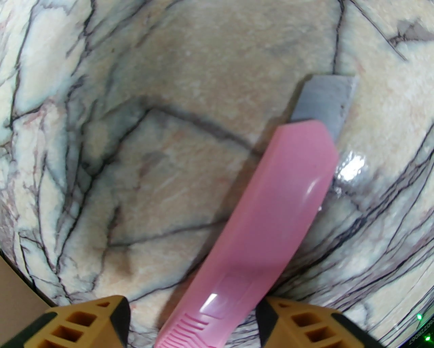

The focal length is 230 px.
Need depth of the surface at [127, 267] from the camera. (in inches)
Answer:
The surface at [127, 267] sits about 4.0in away.
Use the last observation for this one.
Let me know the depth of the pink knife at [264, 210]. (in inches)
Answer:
The depth is 2.6in.
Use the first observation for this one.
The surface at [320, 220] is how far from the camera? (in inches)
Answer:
Depth: 2.9in.
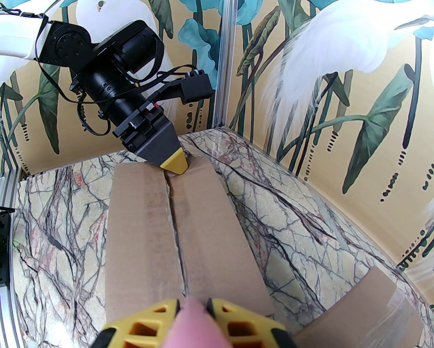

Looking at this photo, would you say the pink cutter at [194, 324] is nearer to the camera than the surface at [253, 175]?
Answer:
Yes
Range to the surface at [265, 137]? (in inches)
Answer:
Maybe 26.7in.
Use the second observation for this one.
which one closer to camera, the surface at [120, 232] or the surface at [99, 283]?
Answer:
The surface at [120, 232] is closer.
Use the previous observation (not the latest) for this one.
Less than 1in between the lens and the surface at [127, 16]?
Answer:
No
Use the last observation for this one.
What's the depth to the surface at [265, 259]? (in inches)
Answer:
Looks like 14.7in.
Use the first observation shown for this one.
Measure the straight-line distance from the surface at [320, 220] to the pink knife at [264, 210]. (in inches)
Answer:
Looks like 1.1in.
